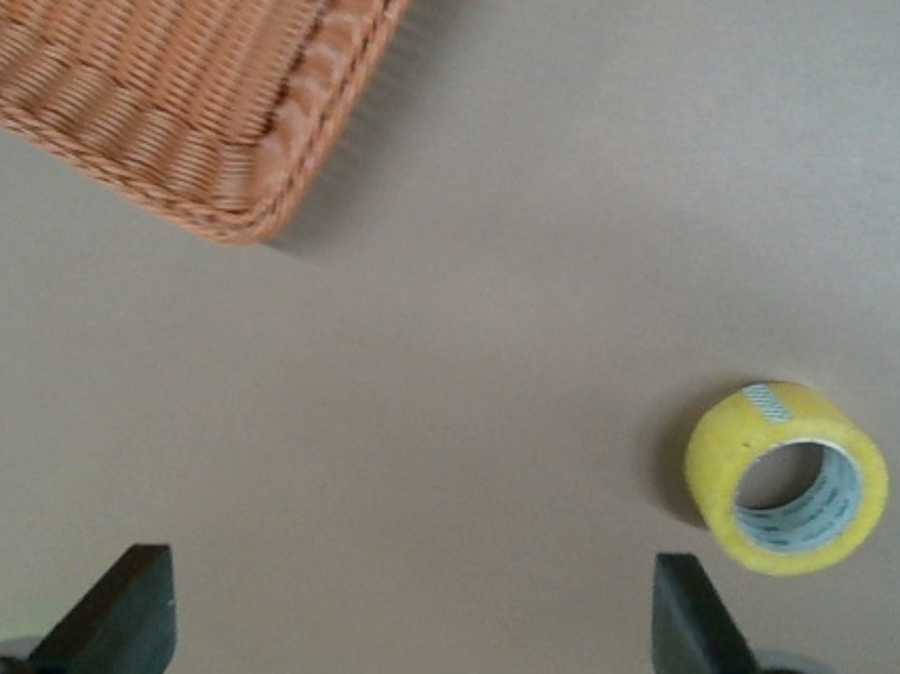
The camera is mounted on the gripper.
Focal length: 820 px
How far does the tape at [812, 531] lie from the point of view of this shot? Answer in a sentence.
The depth is 51.4 cm.
7.2 cm wide hole, the tape at [812, 531] pass or not
No
